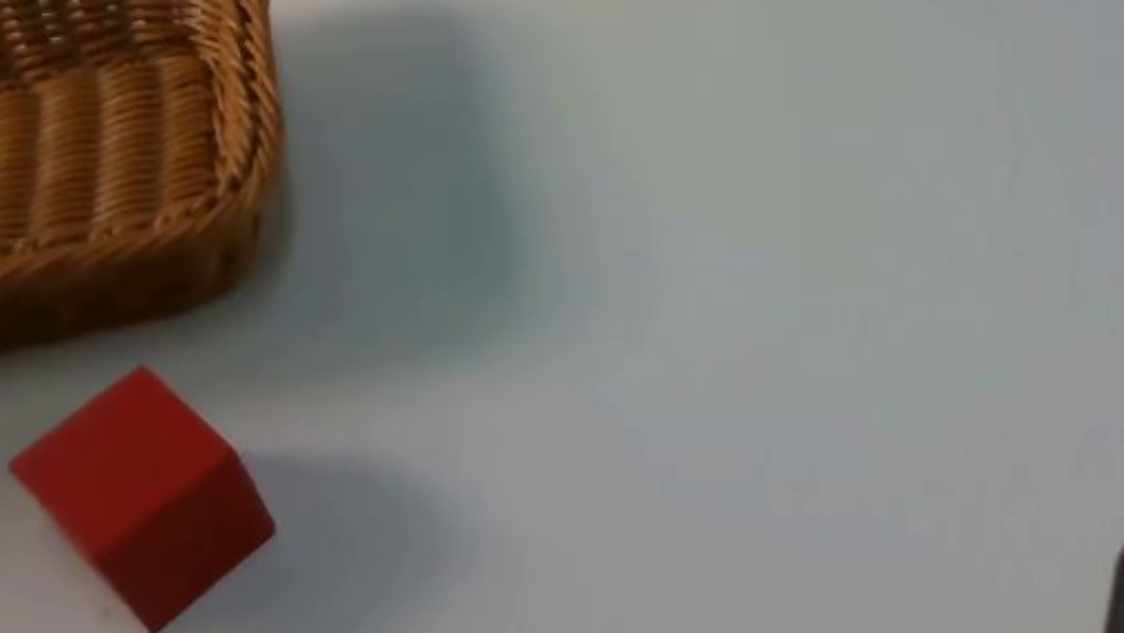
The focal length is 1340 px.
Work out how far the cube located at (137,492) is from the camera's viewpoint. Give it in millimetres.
393 mm.

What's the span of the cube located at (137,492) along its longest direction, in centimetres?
Somewhere around 6.8 cm.

